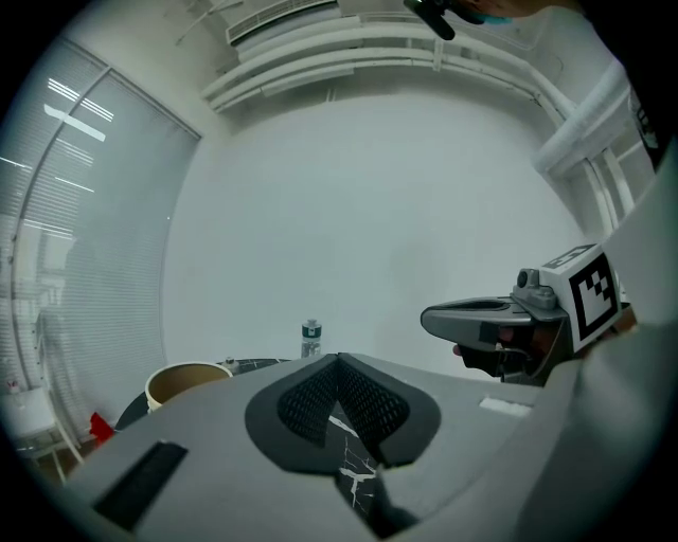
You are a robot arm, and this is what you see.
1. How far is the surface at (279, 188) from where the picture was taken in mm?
952 millimeters.
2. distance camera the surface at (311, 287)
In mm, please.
834 millimeters.
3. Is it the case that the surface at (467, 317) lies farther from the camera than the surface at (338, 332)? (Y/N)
N.
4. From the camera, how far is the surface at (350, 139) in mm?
901 millimeters.
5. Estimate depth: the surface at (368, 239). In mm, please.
803 millimeters.
